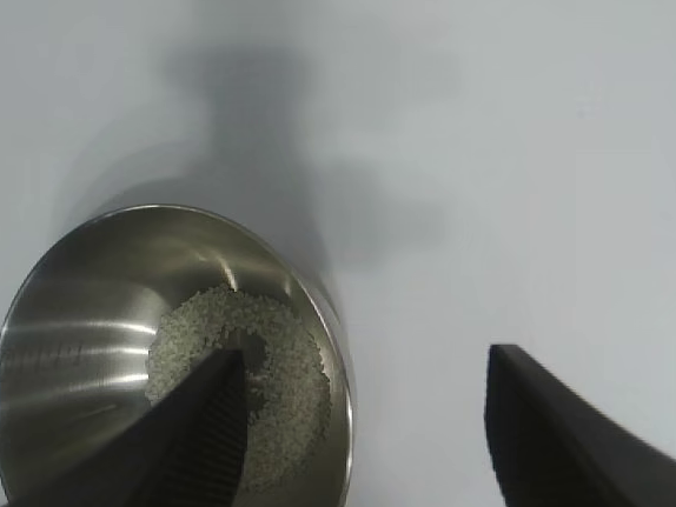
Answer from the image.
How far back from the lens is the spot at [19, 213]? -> About 16.4 inches.
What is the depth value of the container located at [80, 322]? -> About 13.2 inches.
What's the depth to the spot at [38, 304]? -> About 12.3 inches.
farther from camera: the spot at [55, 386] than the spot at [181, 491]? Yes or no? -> Yes.
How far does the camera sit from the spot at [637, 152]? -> About 12.4 inches.
